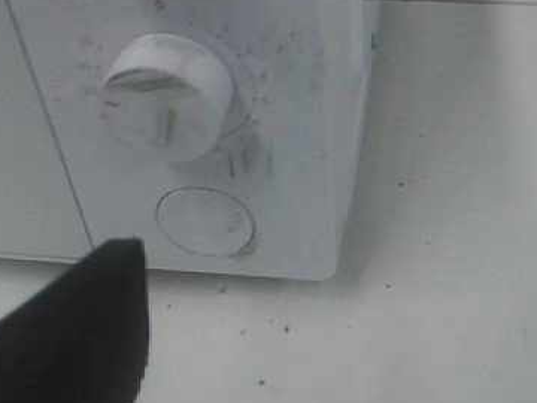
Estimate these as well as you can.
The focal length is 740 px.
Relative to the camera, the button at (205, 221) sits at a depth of 0.270 m.
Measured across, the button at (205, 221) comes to 0.036 m.
